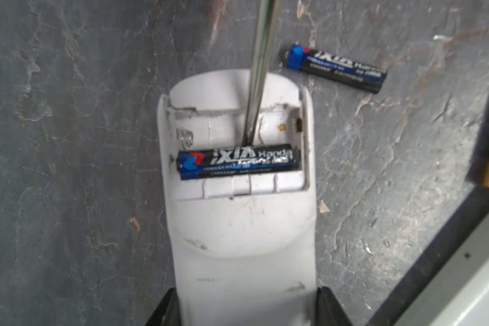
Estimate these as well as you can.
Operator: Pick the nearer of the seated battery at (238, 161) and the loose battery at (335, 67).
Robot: the seated battery
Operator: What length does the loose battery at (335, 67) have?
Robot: 4.8cm
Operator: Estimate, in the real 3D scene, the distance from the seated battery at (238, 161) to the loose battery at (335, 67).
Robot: 6.1cm
